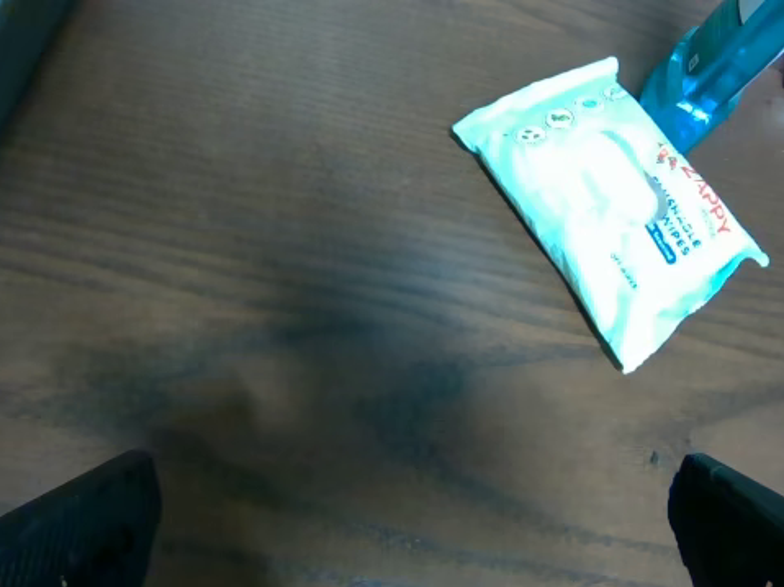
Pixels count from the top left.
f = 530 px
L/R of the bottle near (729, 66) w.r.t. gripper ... Right
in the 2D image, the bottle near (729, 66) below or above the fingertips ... Above
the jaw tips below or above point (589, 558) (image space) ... Above
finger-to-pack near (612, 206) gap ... 0.160 meters
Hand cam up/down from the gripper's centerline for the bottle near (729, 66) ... Up
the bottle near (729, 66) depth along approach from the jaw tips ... 0.179 meters
